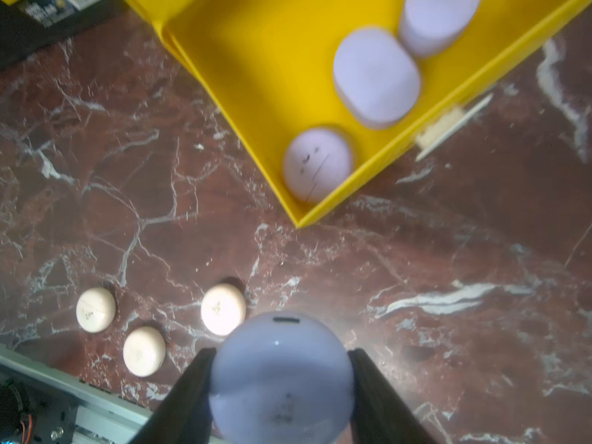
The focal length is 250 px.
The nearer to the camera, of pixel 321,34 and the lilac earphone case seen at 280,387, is the lilac earphone case seen at 280,387.
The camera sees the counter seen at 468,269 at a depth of 23.6 cm.
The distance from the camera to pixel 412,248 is 24.5 cm.
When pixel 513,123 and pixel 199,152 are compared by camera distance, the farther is pixel 199,152.
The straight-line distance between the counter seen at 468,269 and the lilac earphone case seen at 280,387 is 22.6 cm.
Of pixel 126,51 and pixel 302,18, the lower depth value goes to pixel 302,18.
